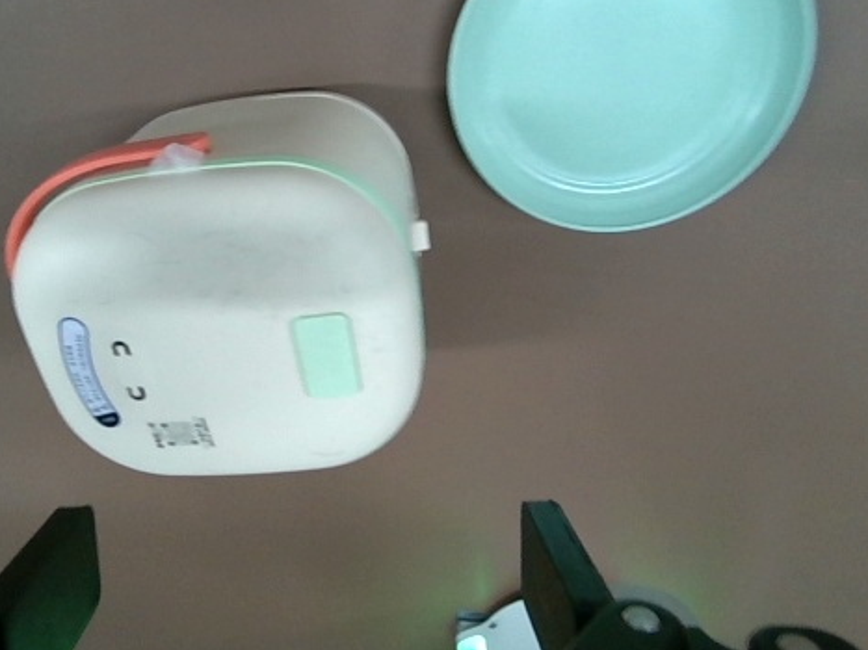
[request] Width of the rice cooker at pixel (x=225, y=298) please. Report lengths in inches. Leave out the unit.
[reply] 7.3
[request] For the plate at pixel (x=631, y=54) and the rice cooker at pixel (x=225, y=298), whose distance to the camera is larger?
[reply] plate
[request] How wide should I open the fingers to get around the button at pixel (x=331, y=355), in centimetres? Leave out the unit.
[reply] 2.6
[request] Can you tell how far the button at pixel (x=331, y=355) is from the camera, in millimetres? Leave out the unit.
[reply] 318
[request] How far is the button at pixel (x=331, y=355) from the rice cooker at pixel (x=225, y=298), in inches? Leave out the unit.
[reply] 2.1
